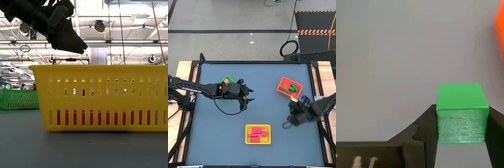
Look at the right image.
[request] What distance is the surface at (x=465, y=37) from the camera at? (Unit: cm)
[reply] 20.8 centimeters.
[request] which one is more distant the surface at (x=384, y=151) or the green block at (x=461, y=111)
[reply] The green block at (x=461, y=111).
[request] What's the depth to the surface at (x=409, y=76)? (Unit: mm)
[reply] 204 millimeters.
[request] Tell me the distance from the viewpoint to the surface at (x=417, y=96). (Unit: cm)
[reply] 19.9 centimeters.
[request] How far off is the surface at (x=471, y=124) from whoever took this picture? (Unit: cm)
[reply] 8.4 centimeters.
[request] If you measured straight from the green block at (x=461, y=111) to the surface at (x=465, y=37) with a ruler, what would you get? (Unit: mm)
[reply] 157 millimeters.
